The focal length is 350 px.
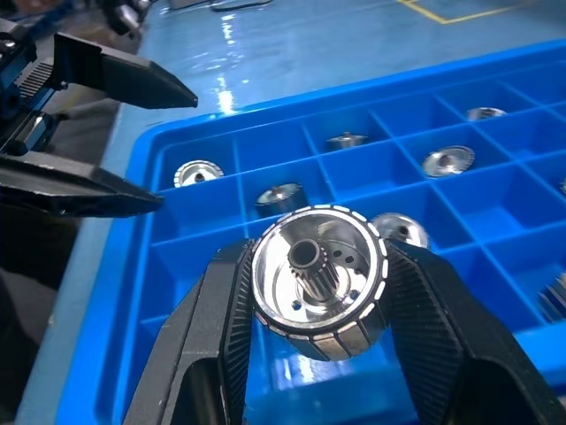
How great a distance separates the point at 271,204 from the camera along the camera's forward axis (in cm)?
20.3

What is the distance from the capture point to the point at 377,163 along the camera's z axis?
0.742 ft

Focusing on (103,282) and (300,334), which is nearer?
(300,334)

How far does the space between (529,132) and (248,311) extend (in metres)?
0.24

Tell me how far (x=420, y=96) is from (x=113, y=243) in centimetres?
22.1

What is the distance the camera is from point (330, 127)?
9.89 inches

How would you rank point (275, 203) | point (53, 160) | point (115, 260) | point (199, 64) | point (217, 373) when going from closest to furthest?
point (217, 373) < point (53, 160) < point (115, 260) < point (275, 203) < point (199, 64)

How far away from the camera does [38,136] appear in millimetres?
147

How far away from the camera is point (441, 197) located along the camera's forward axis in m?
0.18

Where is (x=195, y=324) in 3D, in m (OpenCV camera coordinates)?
(-0.016, 0.021, 0.065)

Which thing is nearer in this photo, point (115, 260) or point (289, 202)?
point (115, 260)

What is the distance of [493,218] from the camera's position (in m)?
0.21

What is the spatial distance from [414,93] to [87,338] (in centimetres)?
24.4

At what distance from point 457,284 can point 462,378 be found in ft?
0.06

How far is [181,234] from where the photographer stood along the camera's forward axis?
224 millimetres

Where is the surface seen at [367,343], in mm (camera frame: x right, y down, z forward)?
(22, 32, 88)

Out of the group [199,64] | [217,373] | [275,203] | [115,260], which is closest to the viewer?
[217,373]

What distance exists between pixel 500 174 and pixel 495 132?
0.155 ft

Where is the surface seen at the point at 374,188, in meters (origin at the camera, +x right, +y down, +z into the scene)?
(0.064, -0.017, 0.235)

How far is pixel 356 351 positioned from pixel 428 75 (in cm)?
22.0

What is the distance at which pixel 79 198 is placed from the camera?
118mm

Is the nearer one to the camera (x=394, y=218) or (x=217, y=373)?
(x=217, y=373)

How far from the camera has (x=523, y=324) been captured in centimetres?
13.4
